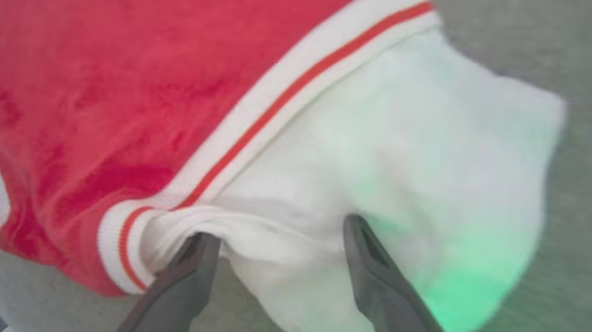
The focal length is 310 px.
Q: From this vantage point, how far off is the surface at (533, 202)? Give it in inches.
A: 4.0 inches.
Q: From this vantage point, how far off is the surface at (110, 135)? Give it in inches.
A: 4.8 inches.
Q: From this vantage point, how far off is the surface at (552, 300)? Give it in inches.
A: 4.0 inches.
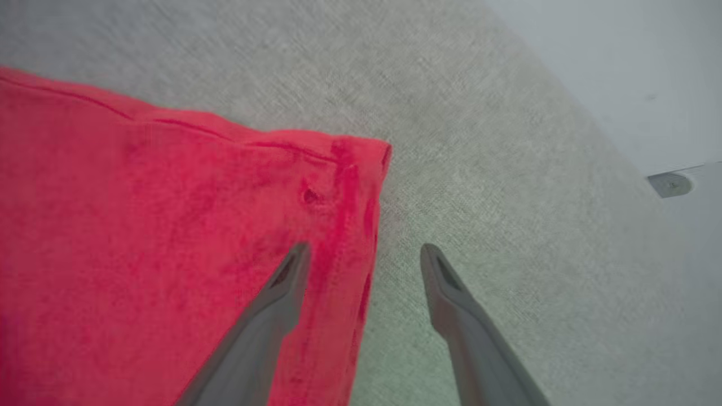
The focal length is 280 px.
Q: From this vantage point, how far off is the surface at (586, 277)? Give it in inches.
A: 6.0 inches.
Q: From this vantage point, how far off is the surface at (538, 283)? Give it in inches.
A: 5.6 inches.
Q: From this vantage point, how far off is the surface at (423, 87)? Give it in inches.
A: 5.5 inches.
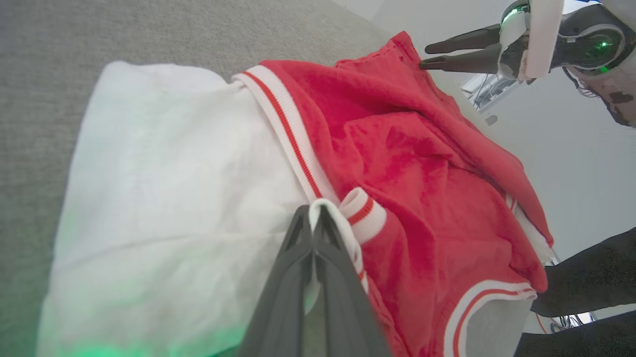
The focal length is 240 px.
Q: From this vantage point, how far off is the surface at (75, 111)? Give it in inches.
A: 3.5 inches.
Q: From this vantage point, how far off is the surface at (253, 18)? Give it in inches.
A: 7.0 inches.
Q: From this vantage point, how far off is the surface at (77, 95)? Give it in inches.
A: 3.6 inches.
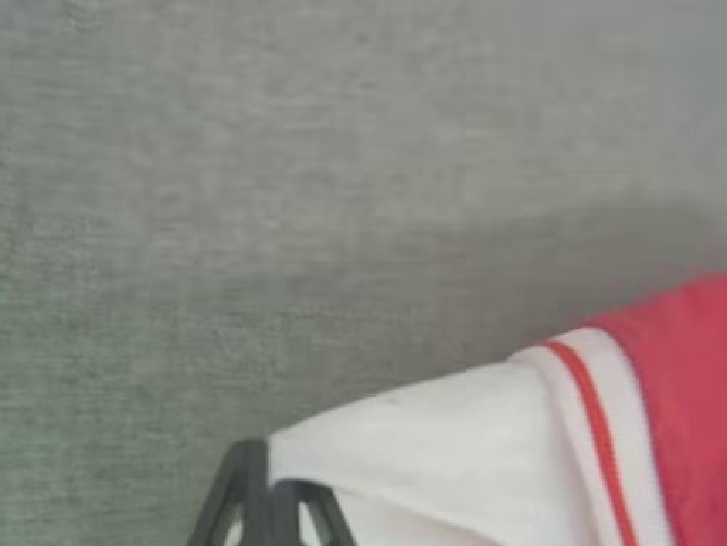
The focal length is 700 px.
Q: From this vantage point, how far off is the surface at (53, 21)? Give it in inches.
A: 6.3 inches.
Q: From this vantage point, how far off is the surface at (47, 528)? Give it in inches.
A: 5.5 inches.
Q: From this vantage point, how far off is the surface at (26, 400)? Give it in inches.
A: 5.6 inches.
